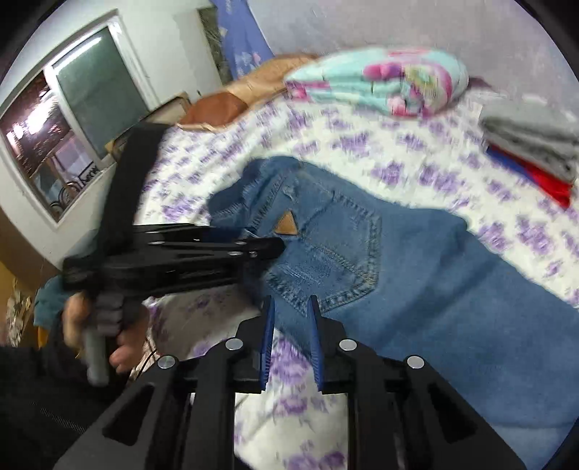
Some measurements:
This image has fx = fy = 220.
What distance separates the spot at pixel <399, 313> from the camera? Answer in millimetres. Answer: Estimated at 140 millimetres.
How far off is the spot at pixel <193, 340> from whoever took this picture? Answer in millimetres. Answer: I'd say 189 millimetres.
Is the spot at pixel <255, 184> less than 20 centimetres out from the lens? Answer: no
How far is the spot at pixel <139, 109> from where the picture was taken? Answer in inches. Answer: Close to 39.9 inches.
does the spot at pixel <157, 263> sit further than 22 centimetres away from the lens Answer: no
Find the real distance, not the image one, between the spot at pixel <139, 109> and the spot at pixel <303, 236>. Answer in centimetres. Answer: Somewhere around 159.8 centimetres.
